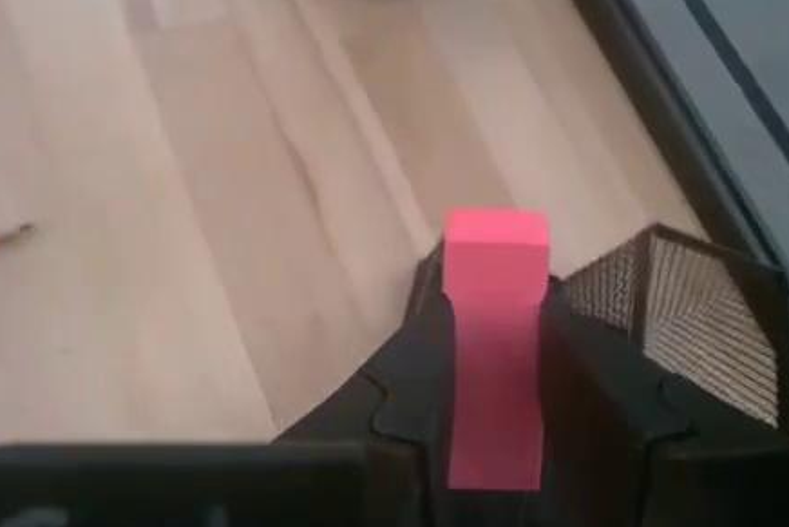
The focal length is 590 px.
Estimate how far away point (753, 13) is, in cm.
174.5
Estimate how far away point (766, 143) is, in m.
1.584
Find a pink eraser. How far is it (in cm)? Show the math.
Position in the image: (494, 254)
Opposite edges: (496, 210), (496, 489)
Size in the image = 489 - 210 = 279 px
Actual size: about 5.0 cm
Depth = focal length * actual size / size in the image = 590 * 5.0 / 279 = 10.6 cm
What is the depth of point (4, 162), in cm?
22.5
